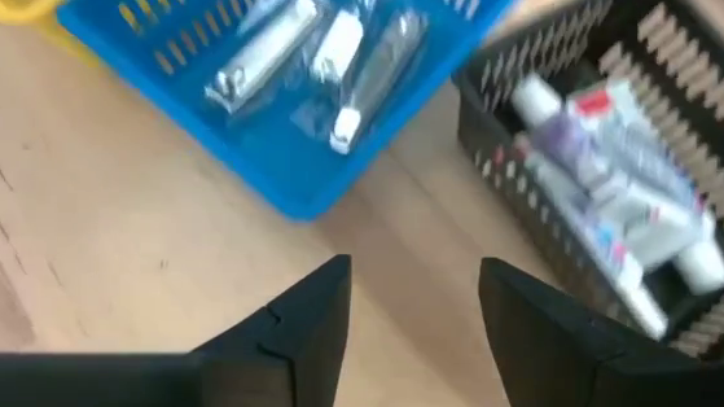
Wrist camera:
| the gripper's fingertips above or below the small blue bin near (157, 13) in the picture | Below. |
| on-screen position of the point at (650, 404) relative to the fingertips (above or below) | Below. |
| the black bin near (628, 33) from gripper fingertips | 6 in. |
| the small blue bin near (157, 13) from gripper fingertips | 6 in. |
